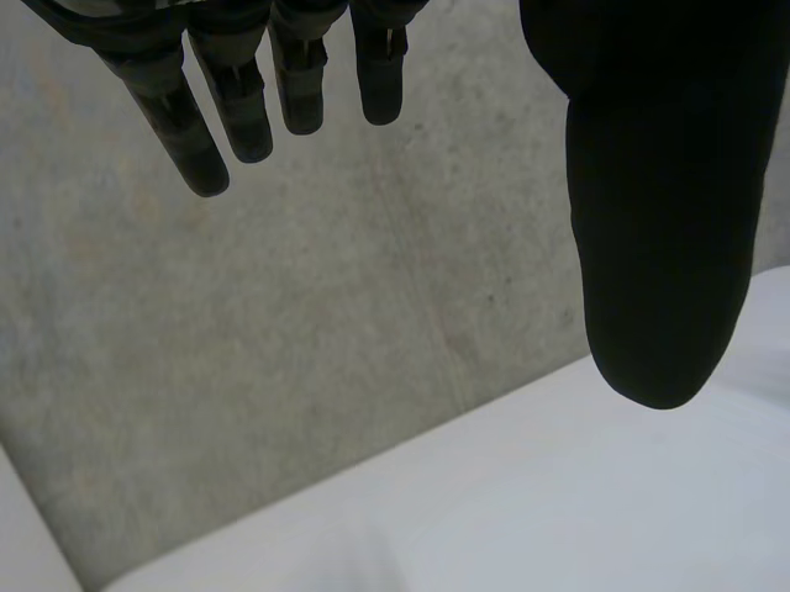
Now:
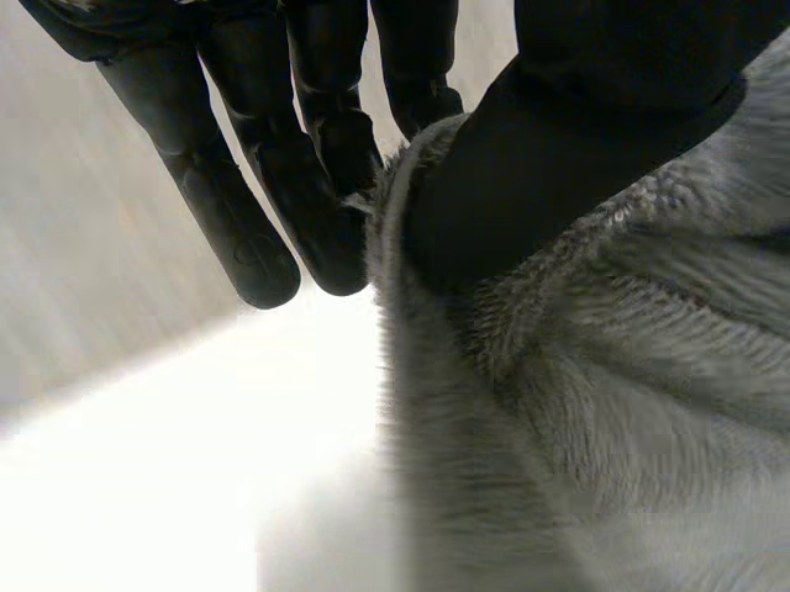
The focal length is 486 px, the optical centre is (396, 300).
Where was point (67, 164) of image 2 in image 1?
[187, 363]
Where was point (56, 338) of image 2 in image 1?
[161, 490]
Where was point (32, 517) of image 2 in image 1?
out of view
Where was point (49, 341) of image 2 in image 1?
[157, 492]
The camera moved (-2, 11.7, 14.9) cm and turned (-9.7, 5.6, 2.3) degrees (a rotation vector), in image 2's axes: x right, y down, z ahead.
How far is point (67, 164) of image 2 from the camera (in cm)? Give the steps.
Match in image 1: (187, 363)
Lens distortion: small
Without the rotation = (187, 363) rotated by (9.7, -5.6, -2.3) degrees = (131, 291)
Parallax in y = 291 - 164 = 127 px
Pixels from centre = 291 - 300 = -9 px
Depth = (focal length · move down - pixels from centre · move ahead) / parallax = (486 · 11.7 - (-9) · 14.9) / 127 = (5686.2 - (-134.1)) / 127 = 5820.3 / 127 = 45.8 cm
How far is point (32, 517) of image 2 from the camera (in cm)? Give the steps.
Match in image 1: out of view, so can't triangulate
Depth ≈ 36.8 cm
